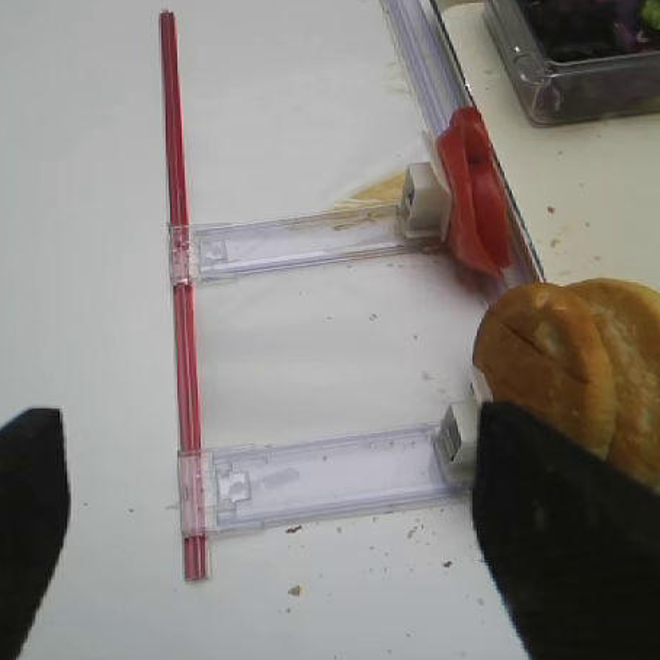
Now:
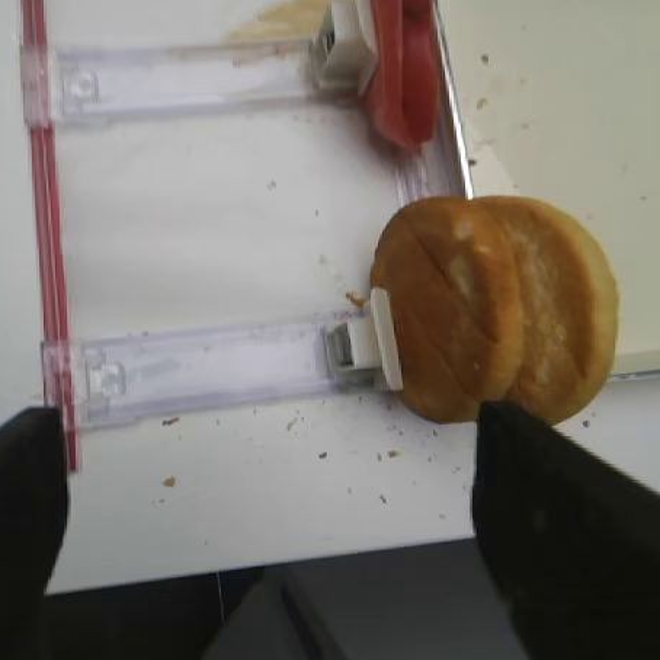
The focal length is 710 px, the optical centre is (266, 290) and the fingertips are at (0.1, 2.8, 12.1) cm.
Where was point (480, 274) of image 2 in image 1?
[562, 327]
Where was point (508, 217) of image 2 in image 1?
[584, 295]
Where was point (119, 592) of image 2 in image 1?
out of view
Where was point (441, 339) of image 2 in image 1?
[541, 404]
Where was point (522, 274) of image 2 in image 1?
[605, 337]
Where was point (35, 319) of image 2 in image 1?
[173, 434]
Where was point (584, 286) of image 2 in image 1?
out of view
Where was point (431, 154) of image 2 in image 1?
[510, 275]
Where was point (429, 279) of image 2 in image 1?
[520, 355]
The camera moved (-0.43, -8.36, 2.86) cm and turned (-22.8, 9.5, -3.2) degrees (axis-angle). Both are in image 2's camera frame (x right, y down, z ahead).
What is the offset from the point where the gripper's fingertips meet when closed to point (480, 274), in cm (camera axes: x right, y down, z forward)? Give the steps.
Same point in image 1: (562, 327)
Lens distortion: small
Corrected for the turn = (562, 327) rotated by (22.8, -9.5, 3.2) degrees = (448, 53)
Disparity in y = 53 - 274 = -221 px
Pixels from centre = 53 - 290 = -237 px
Depth = (focal length * move down - pixels from centre * move ahead) / disparity = (710 * (-8.36) - (-237) * 2.86) / (-221) = (-5935.6 - (-677.82)) / (-221) = -5257.78 / (-221) = 23.8 cm
Right of the camera = (x - centre x) * depth / focal length = (480 - 266) * 23.8 / 710 = 7.2 cm
Down from the camera = (y - centre y) * depth / focal length = (274 - 290) * 23.8 / 710 = -0.5 cm
Offset = (right, down, depth) - fingertips = (7.2, -0.5, 23.8) - (0.1, 2.8, 12.1) = (7.1, -3.3, 11.7) cm
Between the fingers? no
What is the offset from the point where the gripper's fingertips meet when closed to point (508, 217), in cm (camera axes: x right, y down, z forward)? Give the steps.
Same point in image 1: (584, 295)
Lens distortion: small
Corrected for the turn = (584, 295) rotated by (22.8, -9.5, 3.2) degrees = (475, 21)
Disparity in y = 21 - 217 = -196 px
Pixels from centre = 21 - 290 = -269 px
Depth = (focal length * move down - pixels from centre * move ahead) / disparity = (710 * (-8.36) - (-269) * 2.86) / (-196) = (-5935.6 - (-769.34)) / (-196) = -5166.26 / (-196) = 26.4 cm
Right of the camera = (x - centre x) * depth / focal length = (508 - 266) * 26.4 / 710 = 9.0 cm
Down from the camera = (y - centre y) * depth / focal length = (217 - 290) * 26.4 / 710 = -2.7 cm
Offset = (right, down, depth) - fingertips = (9.0, -2.7, 26.4) - (0.1, 2.8, 12.1) = (8.9, -5.5, 14.3) cm
Between the fingers? no
